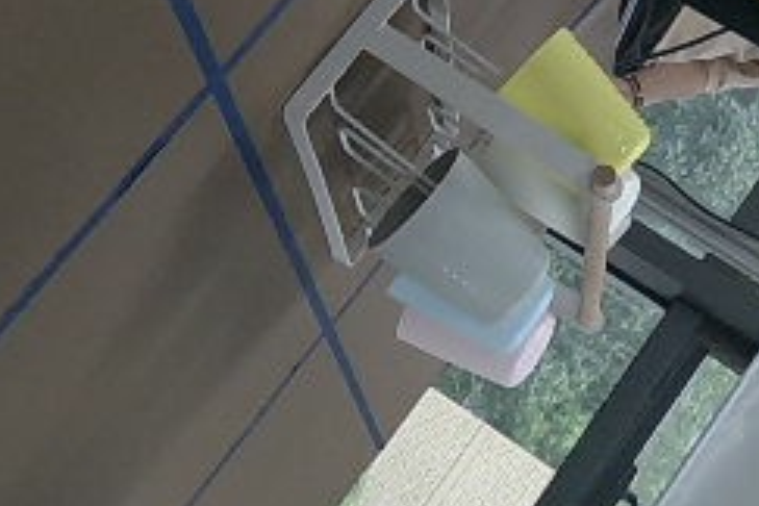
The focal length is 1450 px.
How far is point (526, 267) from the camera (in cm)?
80.6
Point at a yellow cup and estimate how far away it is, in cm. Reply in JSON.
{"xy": [563, 85], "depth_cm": 81.9}
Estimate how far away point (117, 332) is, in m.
0.76
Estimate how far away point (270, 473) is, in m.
1.16
